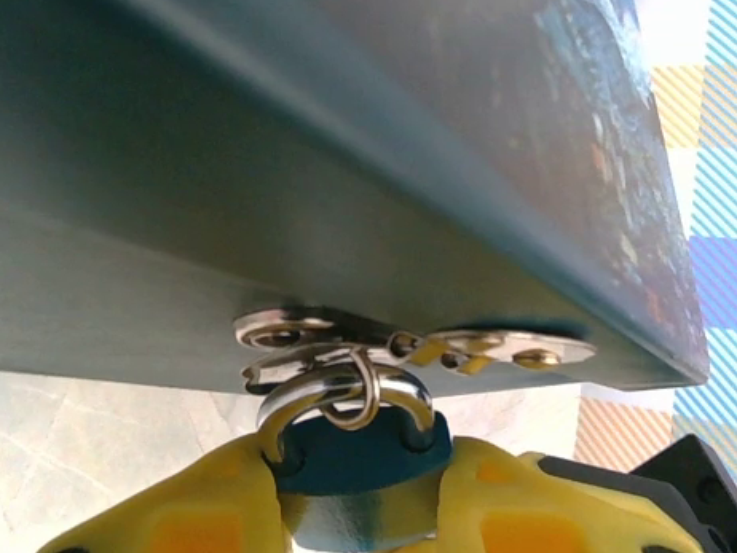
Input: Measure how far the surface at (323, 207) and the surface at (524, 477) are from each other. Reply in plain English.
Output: A straight line from the surface at (323, 207) to the surface at (524, 477) would be 0.052 m long.
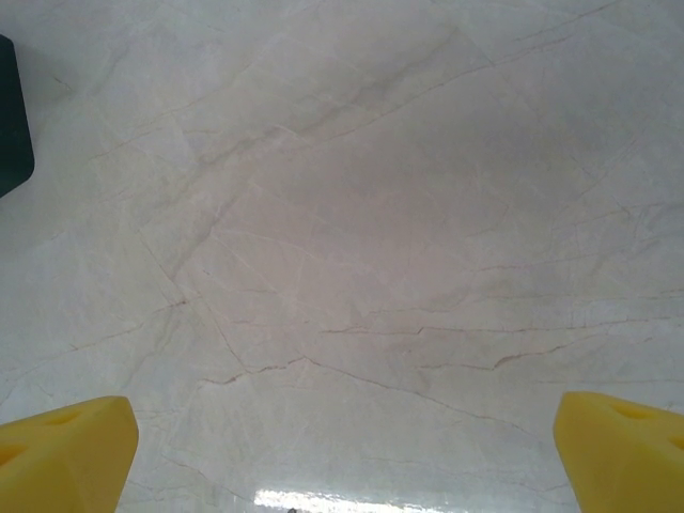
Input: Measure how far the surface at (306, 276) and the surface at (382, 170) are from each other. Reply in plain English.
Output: A straight line from the surface at (306, 276) to the surface at (382, 170) would be 0.065 m long.
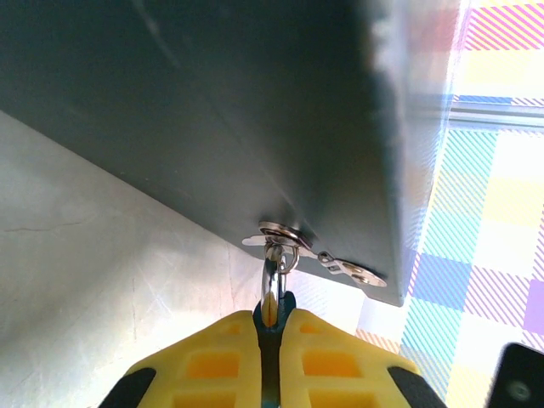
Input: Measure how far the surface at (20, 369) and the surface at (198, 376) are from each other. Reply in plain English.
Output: A straight line from the surface at (20, 369) to the surface at (198, 376) would be 0.044 m long.
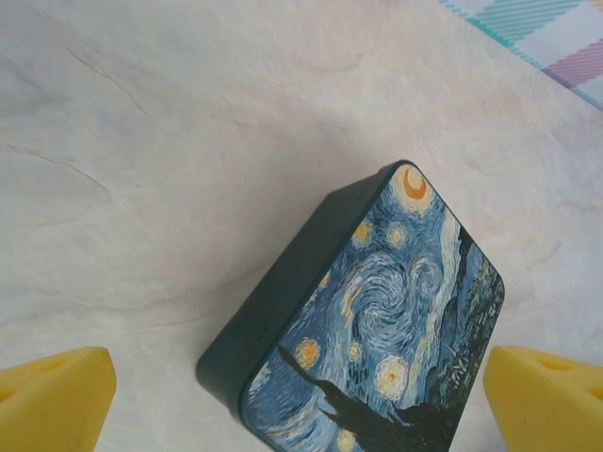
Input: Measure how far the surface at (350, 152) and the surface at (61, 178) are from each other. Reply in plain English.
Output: A straight line from the surface at (350, 152) to the surface at (61, 178) would be 0.205 m long.
